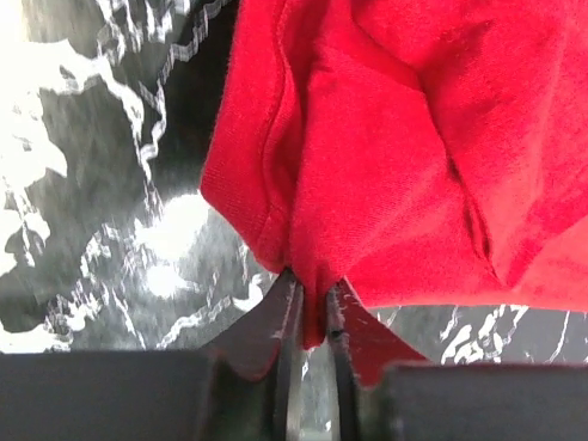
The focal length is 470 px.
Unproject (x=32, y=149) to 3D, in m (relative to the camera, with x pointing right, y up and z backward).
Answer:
(-0.090, 0.025, -0.166)

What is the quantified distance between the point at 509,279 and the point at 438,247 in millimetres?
61

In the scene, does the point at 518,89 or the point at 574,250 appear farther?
the point at 574,250

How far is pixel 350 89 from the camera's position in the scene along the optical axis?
176 mm

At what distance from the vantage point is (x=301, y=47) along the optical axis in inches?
6.72

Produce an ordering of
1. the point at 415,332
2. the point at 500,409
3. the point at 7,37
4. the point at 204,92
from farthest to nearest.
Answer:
1. the point at 415,332
2. the point at 204,92
3. the point at 7,37
4. the point at 500,409

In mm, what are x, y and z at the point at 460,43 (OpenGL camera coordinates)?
(68, 73, -186)

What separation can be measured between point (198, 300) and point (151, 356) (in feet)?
0.580

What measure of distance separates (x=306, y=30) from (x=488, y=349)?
233 millimetres

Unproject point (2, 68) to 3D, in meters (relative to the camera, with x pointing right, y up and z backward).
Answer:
(-0.093, 0.049, -0.154)

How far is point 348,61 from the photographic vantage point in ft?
0.573

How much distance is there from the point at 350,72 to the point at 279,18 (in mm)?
33

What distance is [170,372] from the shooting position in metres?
0.039

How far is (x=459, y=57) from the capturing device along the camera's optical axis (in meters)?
0.187

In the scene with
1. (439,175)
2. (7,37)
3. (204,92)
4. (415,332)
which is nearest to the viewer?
(7,37)

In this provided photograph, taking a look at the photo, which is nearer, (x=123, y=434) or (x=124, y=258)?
(x=123, y=434)

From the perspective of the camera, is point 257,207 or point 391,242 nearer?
point 257,207

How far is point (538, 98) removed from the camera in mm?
196

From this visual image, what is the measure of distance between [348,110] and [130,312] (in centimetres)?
12.4

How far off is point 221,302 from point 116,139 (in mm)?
85

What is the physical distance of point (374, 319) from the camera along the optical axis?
0.329 feet

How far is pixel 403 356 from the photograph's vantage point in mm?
80

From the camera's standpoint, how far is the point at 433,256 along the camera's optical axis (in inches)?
8.55
